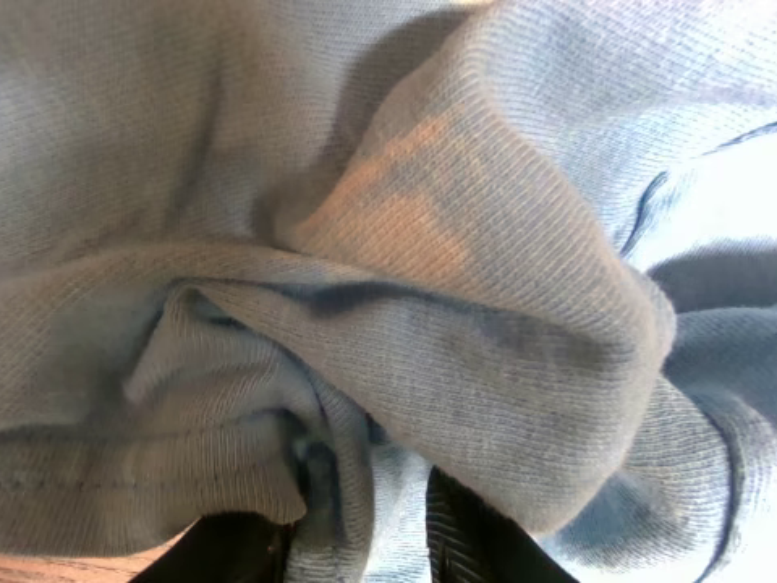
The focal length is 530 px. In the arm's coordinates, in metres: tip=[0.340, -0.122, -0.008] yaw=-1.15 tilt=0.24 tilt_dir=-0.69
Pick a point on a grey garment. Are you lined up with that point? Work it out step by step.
Grey garment: pixel (243, 224)
Spot straight below the gripper: (357, 479)
Error right in the picture ~ -0.017 m
Error up in the picture ~ 0.047 m
Picture right, in the arm's axes = (cos(yaw), sin(yaw)) = (cos(-1.15), sin(-1.15)) = (0.408, -0.913)
Picture up, in the arm's axes = (-sin(yaw), cos(yaw)) = (0.913, 0.408)
Move = error right * picture right + error up * picture up = -0.017 * (0.408, -0.913) + 0.047 * (0.913, 0.408) = (0.036, 0.035) m
Target = tip + move = (0.340, -0.122) + (0.036, 0.035) = (0.376, -0.087) m
Distance to move = sqrt(0.036**2 + 0.035**2) = 0.050 m
Lined up (within 0.02 m)? 0.050 >= 0.02, so no
